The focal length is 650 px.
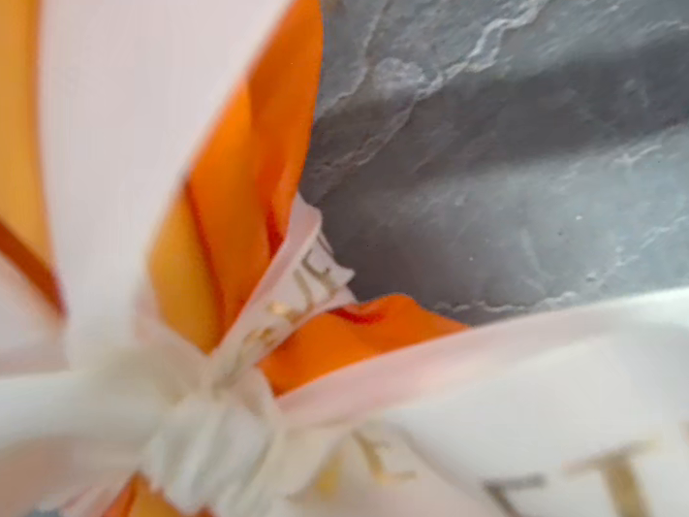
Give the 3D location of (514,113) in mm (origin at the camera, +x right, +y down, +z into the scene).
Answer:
(35, -28, 131)

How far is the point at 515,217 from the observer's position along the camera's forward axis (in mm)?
135

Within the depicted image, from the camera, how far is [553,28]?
0.128 m

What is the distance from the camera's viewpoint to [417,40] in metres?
0.127

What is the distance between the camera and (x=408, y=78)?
12.9 cm

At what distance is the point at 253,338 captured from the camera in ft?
0.280

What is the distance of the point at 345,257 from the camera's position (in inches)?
5.28

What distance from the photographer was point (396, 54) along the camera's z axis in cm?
12.8

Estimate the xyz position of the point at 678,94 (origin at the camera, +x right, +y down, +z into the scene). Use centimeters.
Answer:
(7.0, -3.2, 13.2)

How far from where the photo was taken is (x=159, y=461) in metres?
0.076
